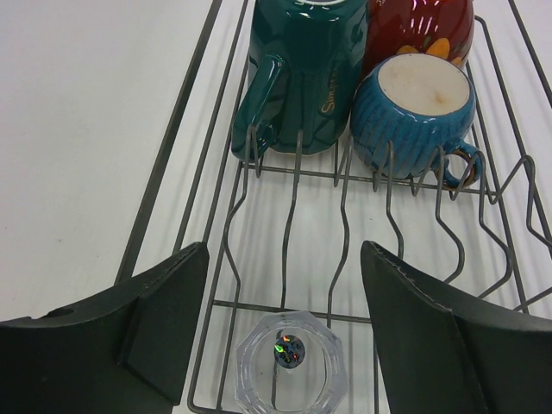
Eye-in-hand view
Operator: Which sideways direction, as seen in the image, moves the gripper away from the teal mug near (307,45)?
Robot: left
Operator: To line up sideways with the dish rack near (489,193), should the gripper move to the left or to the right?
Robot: right
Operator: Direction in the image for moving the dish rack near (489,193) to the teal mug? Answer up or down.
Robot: up
